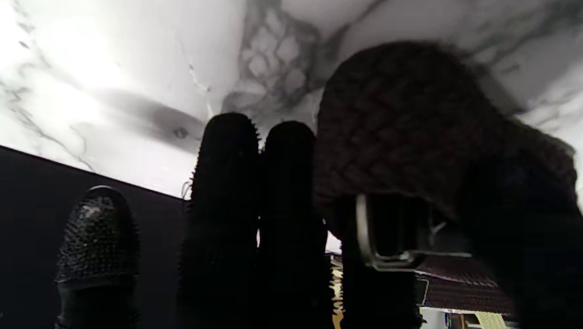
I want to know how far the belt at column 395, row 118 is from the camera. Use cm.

Roughly 8.0 centimeters.

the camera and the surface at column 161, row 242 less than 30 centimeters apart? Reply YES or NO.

YES.

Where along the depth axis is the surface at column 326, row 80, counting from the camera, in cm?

Roughly 9.6 centimeters.

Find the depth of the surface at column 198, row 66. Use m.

Roughly 0.096 meters.

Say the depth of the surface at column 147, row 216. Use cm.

Roughly 18.1 centimeters.

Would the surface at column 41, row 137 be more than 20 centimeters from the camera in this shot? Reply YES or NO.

NO.

